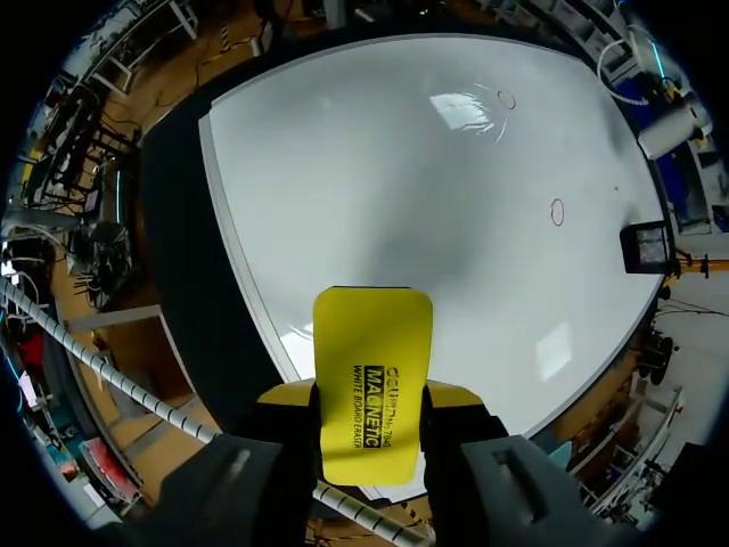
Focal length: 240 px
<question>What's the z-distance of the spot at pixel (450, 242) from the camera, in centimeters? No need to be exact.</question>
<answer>21</answer>
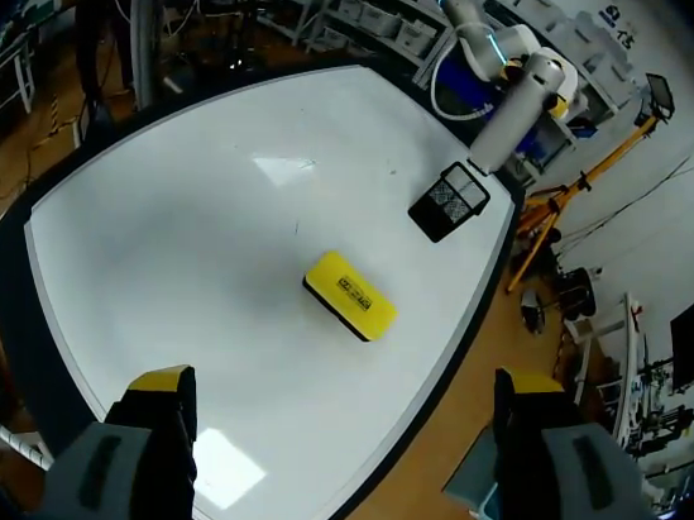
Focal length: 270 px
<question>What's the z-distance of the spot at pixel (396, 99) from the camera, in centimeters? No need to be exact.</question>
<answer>59</answer>
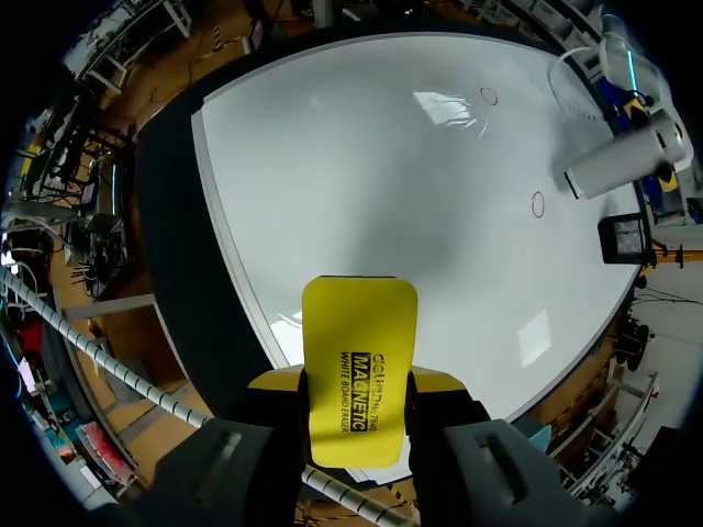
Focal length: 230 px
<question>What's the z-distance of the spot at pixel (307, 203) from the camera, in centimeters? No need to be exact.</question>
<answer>21</answer>
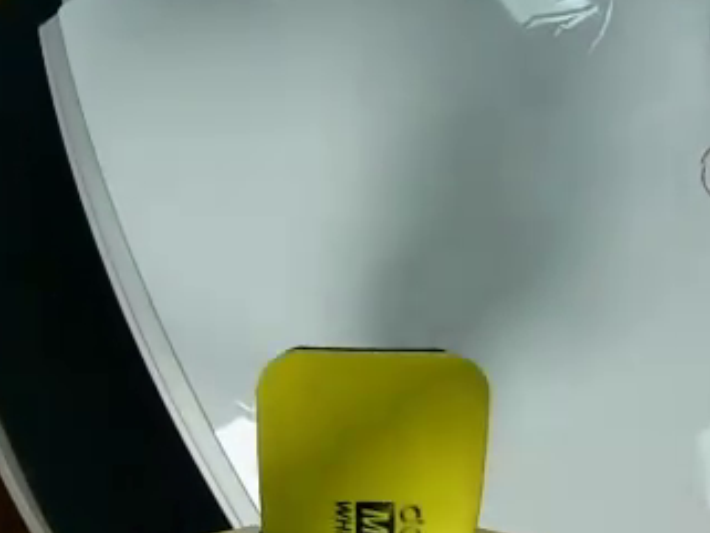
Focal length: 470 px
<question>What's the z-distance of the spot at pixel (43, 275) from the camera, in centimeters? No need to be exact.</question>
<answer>23</answer>
